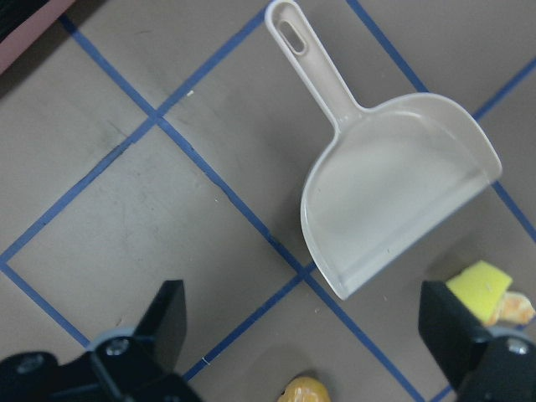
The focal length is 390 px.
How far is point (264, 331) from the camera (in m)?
0.47
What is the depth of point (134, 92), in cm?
41.9
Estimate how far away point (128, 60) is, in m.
0.41
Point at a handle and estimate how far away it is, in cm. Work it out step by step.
Pixel: (286, 20)
Edges: (297, 72), (326, 53)
Size in pixels = sqrt((326 - 297)**2 + (72 - 53)**2) = 35 px
True size ~ 3.8 cm
Distance = focal length * true size / size in pixels = 390 * 3.8 / 35 = 42.3 cm
